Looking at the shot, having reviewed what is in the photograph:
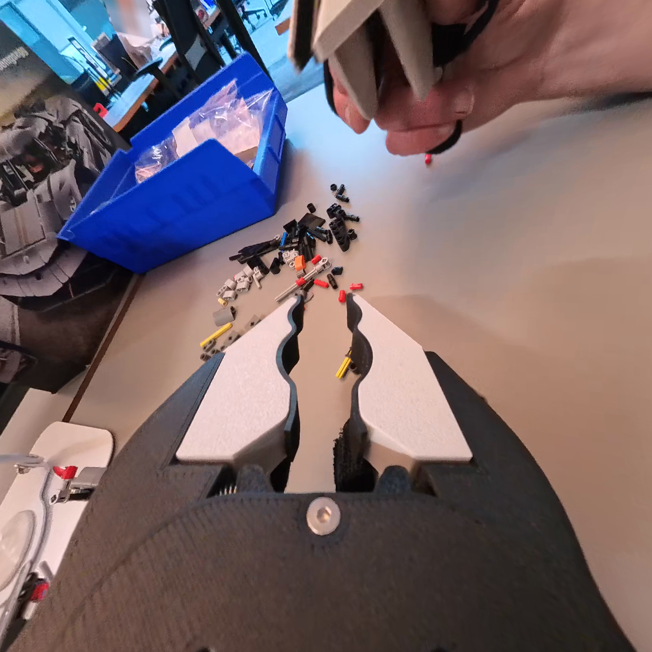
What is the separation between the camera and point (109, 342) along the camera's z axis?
15.00 inches

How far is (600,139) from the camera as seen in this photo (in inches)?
7.54

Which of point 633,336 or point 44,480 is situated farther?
point 44,480

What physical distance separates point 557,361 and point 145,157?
59.9cm

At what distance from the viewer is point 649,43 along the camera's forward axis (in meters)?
0.159

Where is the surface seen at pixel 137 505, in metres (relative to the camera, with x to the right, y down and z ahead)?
(-0.037, 0.036, 0.054)

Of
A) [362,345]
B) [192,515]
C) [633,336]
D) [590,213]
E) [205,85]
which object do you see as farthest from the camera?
[205,85]

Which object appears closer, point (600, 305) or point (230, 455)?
point (230, 455)

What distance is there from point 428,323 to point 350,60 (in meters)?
0.148

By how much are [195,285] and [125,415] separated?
164 mm

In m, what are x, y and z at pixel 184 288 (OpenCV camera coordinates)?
(-0.183, -0.048, 0.355)

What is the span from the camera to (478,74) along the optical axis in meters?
0.176

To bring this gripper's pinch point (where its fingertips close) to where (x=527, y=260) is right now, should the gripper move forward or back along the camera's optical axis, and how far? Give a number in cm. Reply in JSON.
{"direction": "forward", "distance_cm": 2.4}

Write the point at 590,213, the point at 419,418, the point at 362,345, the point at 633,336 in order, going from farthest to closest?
the point at 590,213
the point at 633,336
the point at 362,345
the point at 419,418

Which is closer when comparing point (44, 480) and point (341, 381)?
point (341, 381)

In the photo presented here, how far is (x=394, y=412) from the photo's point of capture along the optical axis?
0.239 feet

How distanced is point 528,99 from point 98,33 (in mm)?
5823

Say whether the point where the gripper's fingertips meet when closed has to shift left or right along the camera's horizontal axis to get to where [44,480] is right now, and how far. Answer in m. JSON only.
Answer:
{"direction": "left", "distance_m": 0.296}

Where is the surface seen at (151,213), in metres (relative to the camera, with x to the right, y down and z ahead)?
(-0.209, -0.135, 0.327)

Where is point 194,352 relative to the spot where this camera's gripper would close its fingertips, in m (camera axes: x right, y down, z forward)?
(-0.138, 0.043, 0.135)

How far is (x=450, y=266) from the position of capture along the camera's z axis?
19.9cm

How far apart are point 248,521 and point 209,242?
0.392m

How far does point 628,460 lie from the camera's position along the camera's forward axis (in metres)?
0.118

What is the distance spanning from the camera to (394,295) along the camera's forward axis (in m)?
0.209

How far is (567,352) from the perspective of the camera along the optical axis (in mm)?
145

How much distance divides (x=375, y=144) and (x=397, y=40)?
22.2cm

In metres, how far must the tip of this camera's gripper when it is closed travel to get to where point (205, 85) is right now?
0.428
